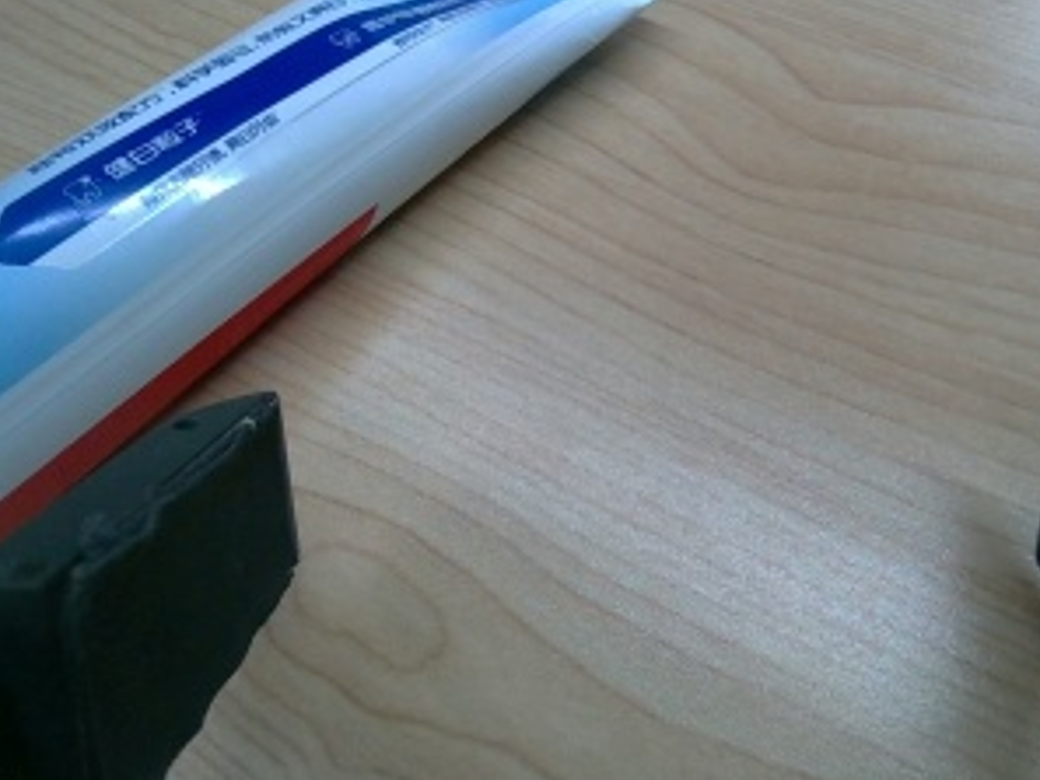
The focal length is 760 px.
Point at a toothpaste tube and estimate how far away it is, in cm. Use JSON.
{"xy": [208, 176], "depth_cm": 11.2}
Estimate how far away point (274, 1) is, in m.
0.177
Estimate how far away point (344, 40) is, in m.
0.129
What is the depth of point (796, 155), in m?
0.141
